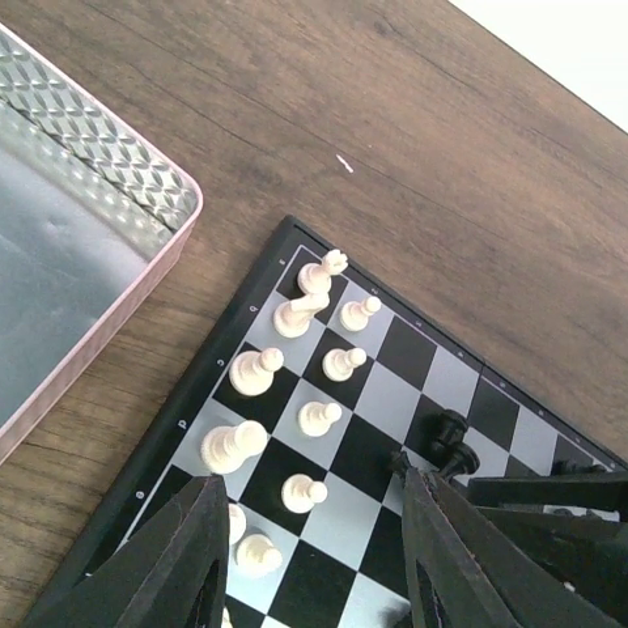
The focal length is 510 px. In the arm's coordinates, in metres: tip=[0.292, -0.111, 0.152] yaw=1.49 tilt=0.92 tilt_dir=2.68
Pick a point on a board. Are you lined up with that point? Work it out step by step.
Board: at (339, 578)
Spot straight below the gripper: (165, 521)
Gap right in the image ~ 0.073 m
Gap up in the image ~ -0.023 m
Image right, in the arm's axes = (cos(yaw), sin(yaw)) = (cos(1.49), sin(1.49)) = (0.081, 0.997)
Image up, in the arm's axes = (-sin(yaw), cos(yaw)) = (-0.997, 0.081)
Move = gap right * image right + gap up * image up = 0.073 * (0.081, 0.997) + (-0.023) * (-0.997, 0.081) = (0.029, 0.071) m
Target = tip + move = (0.292, -0.111) + (0.029, 0.071) = (0.321, -0.040) m
Length of the move = sqrt(0.029**2 + 0.071**2) = 0.077 m
Lined up (within 0.02 m)? 0.077 >= 0.02, so no
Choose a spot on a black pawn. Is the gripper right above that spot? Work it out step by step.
Black pawn: at (463, 461)
Spot straight below the gripper: (165, 521)
Gap right in the image ~ 0.137 m
Gap up in the image ~ 0.027 m
Image right, in the arm's axes = (cos(yaw), sin(yaw)) = (cos(1.49), sin(1.49)) = (0.081, 0.997)
Image up, in the arm's axes = (-sin(yaw), cos(yaw)) = (-0.997, 0.081)
Move = gap right * image right + gap up * image up = 0.137 * (0.081, 0.997) + 0.027 * (-0.997, 0.081) = (-0.016, 0.139) m
Target = tip + move = (0.292, -0.111) + (-0.016, 0.139) = (0.276, 0.028) m
Length of the move = sqrt((-0.016)**2 + 0.139**2) = 0.140 m
Lined up (within 0.02 m)? 0.140 >= 0.02, so no
